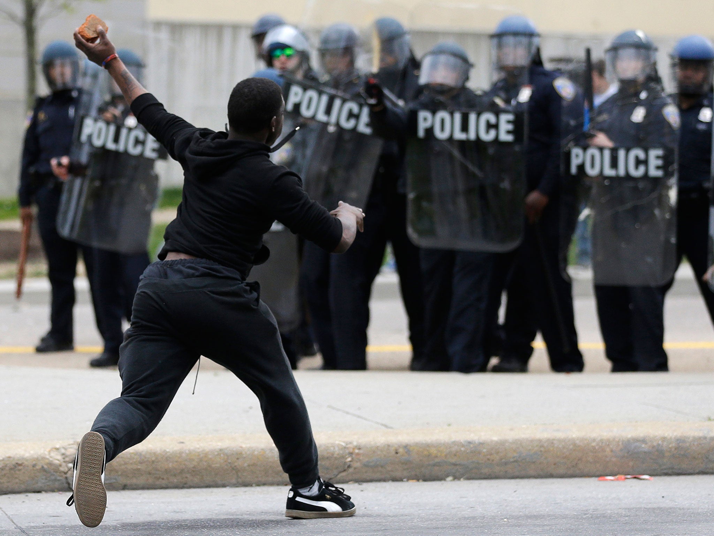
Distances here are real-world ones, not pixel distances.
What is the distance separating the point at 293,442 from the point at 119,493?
4.39 feet

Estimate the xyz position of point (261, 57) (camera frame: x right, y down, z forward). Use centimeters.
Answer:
(-60, -133, 1461)

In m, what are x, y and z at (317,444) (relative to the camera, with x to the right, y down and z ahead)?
(-0.15, 0.68, 8.98)

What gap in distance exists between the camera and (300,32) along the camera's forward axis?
45.5ft

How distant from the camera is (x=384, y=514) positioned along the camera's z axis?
811 centimetres

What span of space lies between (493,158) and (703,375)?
169 centimetres

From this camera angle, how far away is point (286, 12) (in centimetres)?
3937

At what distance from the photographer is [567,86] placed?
1353cm

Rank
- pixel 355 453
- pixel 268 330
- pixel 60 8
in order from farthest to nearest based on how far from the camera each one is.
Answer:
pixel 60 8, pixel 355 453, pixel 268 330

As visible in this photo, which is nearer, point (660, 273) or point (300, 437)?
point (300, 437)

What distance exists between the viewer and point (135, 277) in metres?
14.5

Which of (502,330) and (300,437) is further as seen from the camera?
(502,330)

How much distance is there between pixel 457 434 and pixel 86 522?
2.99 metres

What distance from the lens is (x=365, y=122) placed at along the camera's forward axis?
13.2m

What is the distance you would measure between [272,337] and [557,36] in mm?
15209

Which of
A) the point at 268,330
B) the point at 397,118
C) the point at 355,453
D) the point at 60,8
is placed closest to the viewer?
the point at 268,330

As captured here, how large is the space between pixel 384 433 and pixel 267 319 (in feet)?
6.77

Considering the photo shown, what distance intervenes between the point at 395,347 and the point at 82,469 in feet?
35.4

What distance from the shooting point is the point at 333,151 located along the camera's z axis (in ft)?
44.1

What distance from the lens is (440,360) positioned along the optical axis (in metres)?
13.9

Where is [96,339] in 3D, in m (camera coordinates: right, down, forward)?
(-1.99, 0.54, 17.62)

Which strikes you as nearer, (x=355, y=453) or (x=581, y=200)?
(x=355, y=453)

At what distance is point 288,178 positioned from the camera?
715cm
